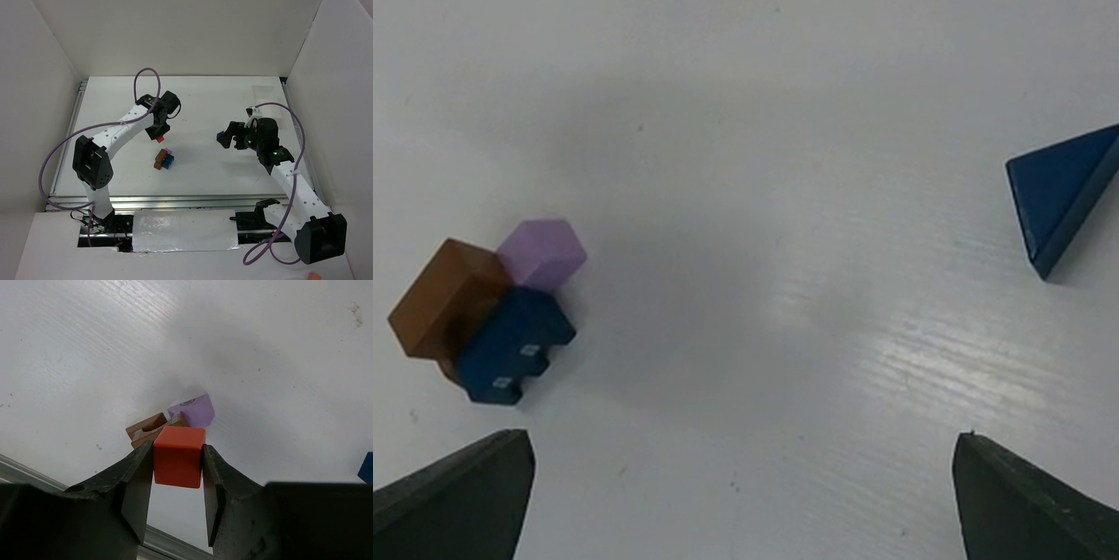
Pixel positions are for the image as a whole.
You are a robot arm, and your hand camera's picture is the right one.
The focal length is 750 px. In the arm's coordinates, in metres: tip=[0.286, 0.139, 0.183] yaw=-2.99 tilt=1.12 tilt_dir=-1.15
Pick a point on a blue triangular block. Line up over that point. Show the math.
Blue triangular block: pixel (1068, 190)
Where the gripper would land: (960, 471)
Error right in the image ≈ 0.051 m
Error up in the image ≈ 0.095 m
Image right, in the arm's axes = (cos(yaw), sin(yaw)) = (cos(-2.99), sin(-2.99)) = (-0.989, -0.151)
Image up, in the arm's axes = (-sin(yaw), cos(yaw)) = (0.151, -0.989)
Move = error right · image right + error up · image up = 0.051 · (-0.989, -0.151) + 0.095 · (0.151, -0.989) = (-0.036, -0.102) m
New position = tip + move = (0.286, 0.139) + (-0.036, -0.102) = (0.250, 0.037) m
Length of the move = √((-0.036)² + (-0.102)²) = 0.108 m
Lined up before moving (within 0.02 m)? 0.108 ≥ 0.02, so no
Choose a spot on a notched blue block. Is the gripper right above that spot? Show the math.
Notched blue block: pixel (514, 344)
Where the gripper would land: (960, 471)
Error right in the image ≈ -0.214 m
Error up in the image ≈ 0.066 m
Image right, in the arm's axes = (cos(yaw), sin(yaw)) = (cos(-2.99), sin(-2.99)) = (-0.989, -0.151)
Image up, in the arm's axes = (-sin(yaw), cos(yaw)) = (0.151, -0.989)
Move = error right · image right + error up · image up = -0.214 · (-0.989, -0.151) + 0.066 · (0.151, -0.989) = (0.222, -0.033) m
New position = tip + move = (0.286, 0.139) + (0.222, -0.033) = (0.508, 0.106) m
Length of the move = √(0.222² + (-0.033)²) = 0.224 m
Lined up (within 0.02 m)? 0.224 ≥ 0.02, so no
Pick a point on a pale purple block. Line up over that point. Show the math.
Pale purple block: pixel (545, 251)
Where the gripper would land: (960, 471)
Error right in the image ≈ -0.204 m
Error up in the image ≈ 0.115 m
Image right, in the arm's axes = (cos(yaw), sin(yaw)) = (cos(-2.99), sin(-2.99)) = (-0.989, -0.151)
Image up, in the arm's axes = (-sin(yaw), cos(yaw)) = (0.151, -0.989)
Move = error right · image right + error up · image up = -0.204 · (-0.989, -0.151) + 0.115 · (0.151, -0.989) = (0.219, -0.083) m
New position = tip + move = (0.286, 0.139) + (0.219, -0.083) = (0.505, 0.056) m
Length of the move = √(0.219² + (-0.083)²) = 0.234 m
Lined up before moving (within 0.02 m)? 0.234 ≥ 0.02, so no
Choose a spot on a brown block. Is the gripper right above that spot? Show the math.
Brown block: pixel (449, 300)
Where the gripper would land: (960, 471)
Error right in the image ≈ -0.233 m
Error up in the image ≈ 0.085 m
Image right, in the arm's axes = (cos(yaw), sin(yaw)) = (cos(-2.99), sin(-2.99)) = (-0.989, -0.151)
Image up, in the arm's axes = (-sin(yaw), cos(yaw)) = (0.151, -0.989)
Move = error right · image right + error up · image up = -0.233 · (-0.989, -0.151) + 0.085 · (0.151, -0.989) = (0.243, -0.049) m
New position = tip + move = (0.286, 0.139) + (0.243, -0.049) = (0.529, 0.090) m
Length of the move = √(0.243² + (-0.049)²) = 0.248 m
Lined up (within 0.02 m)? 0.248 ≥ 0.02, so no
